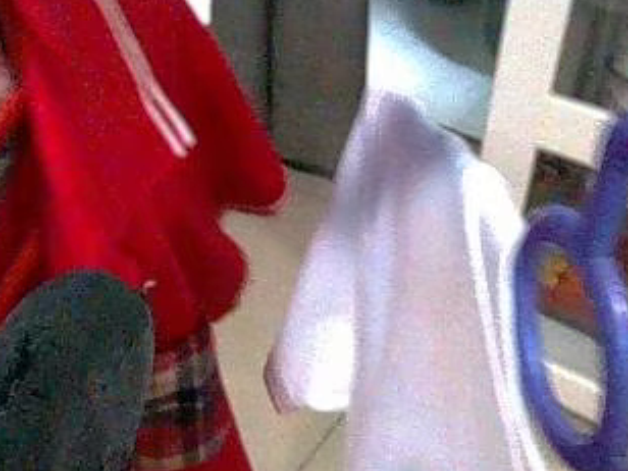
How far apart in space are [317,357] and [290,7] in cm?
89.3

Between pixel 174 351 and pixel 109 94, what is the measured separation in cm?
13.7

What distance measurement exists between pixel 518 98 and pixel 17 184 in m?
0.65

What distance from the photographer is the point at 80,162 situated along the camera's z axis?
0.29 metres

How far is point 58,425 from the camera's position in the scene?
0.235 ft

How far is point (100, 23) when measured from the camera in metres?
0.30

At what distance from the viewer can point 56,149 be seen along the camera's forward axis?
28.2 cm

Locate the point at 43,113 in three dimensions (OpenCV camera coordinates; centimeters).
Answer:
(-8.8, -4.0, 27.7)

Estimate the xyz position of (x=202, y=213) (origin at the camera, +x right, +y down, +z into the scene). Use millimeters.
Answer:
(-50, -10, 381)

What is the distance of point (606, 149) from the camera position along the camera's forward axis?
0.10m

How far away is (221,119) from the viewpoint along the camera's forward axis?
1.246 feet

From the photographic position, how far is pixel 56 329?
83 millimetres

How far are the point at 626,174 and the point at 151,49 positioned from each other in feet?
0.84

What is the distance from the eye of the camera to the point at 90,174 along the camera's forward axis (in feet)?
0.96

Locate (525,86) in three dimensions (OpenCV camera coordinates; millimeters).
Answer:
(214, -151, 831)

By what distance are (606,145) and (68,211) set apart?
0.723 ft

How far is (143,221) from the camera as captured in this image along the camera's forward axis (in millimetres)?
324
